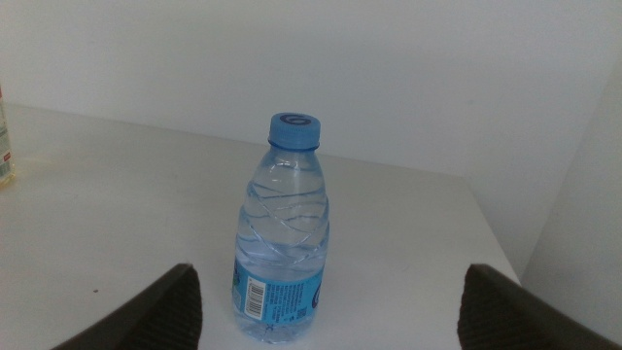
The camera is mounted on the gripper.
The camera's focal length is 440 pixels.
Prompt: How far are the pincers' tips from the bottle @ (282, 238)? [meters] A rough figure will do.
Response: 0.16

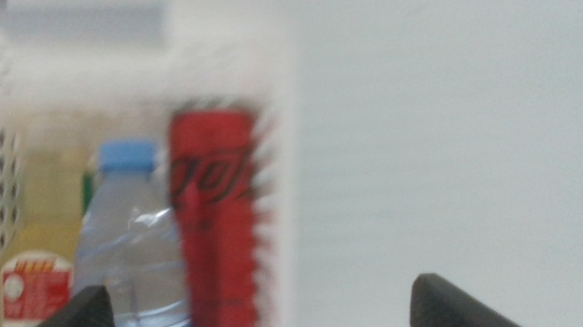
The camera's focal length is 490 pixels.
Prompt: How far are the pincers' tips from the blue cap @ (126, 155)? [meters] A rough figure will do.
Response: 0.15

